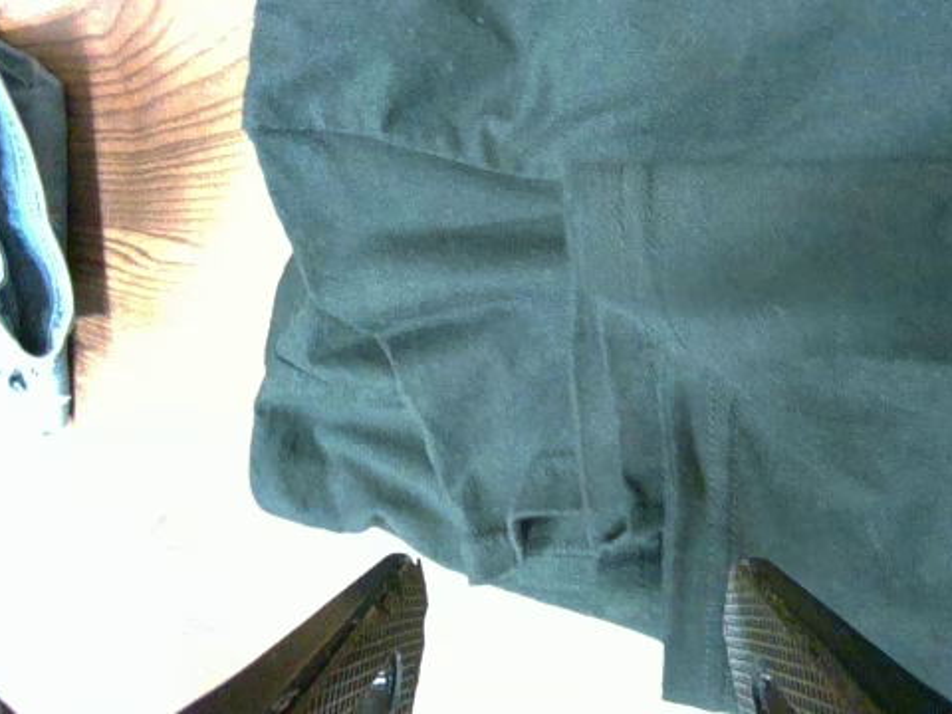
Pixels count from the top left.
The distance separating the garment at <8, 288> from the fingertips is 39.4cm.
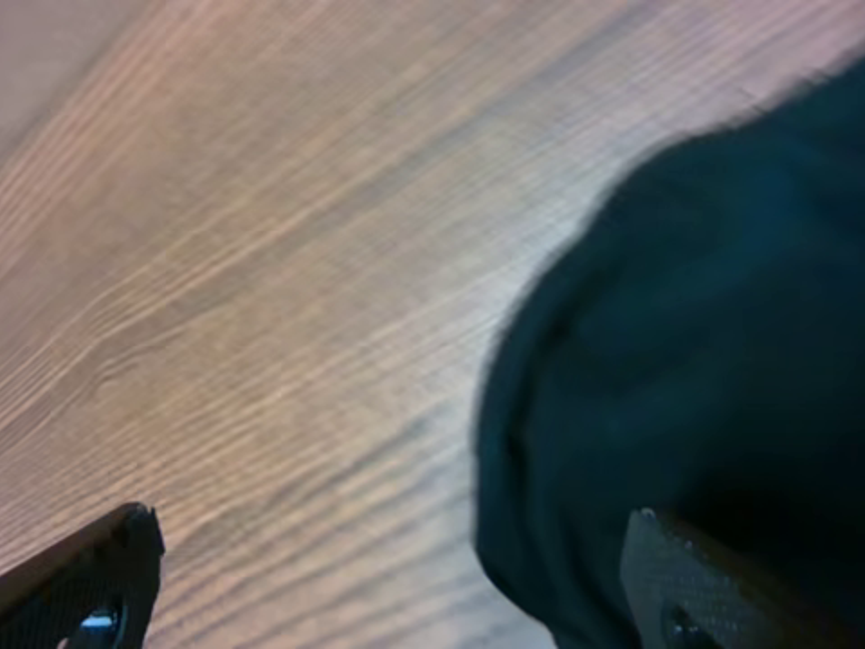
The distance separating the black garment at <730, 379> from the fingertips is 11.2cm.
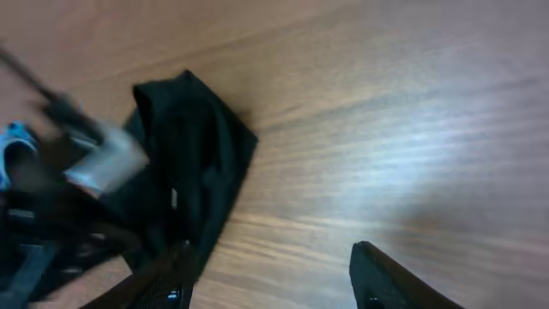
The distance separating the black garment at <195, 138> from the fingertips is 22.0cm.
